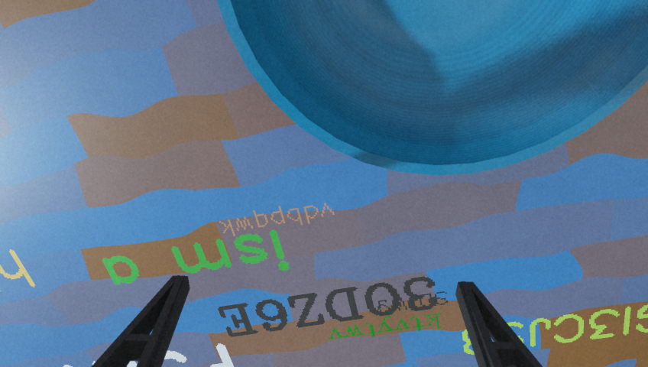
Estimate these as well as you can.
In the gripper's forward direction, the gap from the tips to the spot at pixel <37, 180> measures 2 in.
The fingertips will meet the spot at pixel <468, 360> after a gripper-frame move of 2 in to the right, 3 in down and 2 in forward.
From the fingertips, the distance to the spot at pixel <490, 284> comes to 4 in.
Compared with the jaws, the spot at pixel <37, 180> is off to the left.
